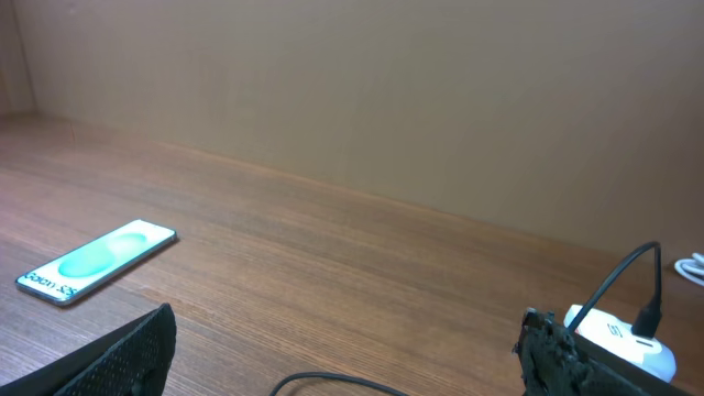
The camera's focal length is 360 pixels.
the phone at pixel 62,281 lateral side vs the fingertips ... Left.
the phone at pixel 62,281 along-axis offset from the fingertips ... 21 cm.
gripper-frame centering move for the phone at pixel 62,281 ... 28 cm to the left, 15 cm down.
